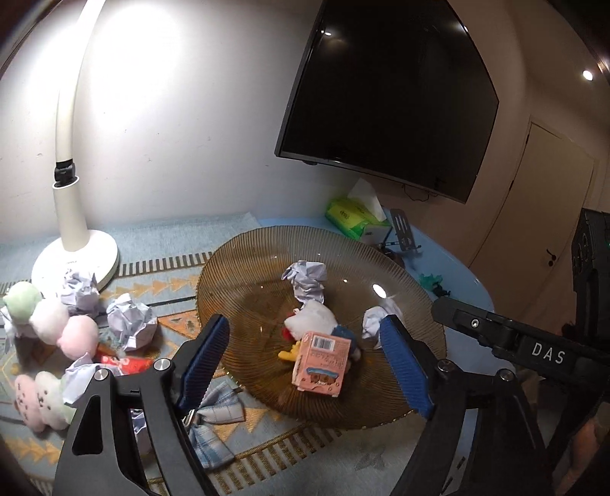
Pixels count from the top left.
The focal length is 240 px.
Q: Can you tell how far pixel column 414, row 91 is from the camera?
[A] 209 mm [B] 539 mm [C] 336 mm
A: C
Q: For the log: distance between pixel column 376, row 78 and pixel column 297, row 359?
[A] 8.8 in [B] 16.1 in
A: B
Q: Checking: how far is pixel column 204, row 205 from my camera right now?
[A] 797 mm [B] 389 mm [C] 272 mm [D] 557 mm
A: B
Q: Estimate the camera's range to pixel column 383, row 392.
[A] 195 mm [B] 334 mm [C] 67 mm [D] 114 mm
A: A
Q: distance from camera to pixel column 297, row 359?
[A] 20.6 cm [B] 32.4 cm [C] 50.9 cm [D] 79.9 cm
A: A
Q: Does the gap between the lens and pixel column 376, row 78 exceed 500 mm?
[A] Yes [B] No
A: B
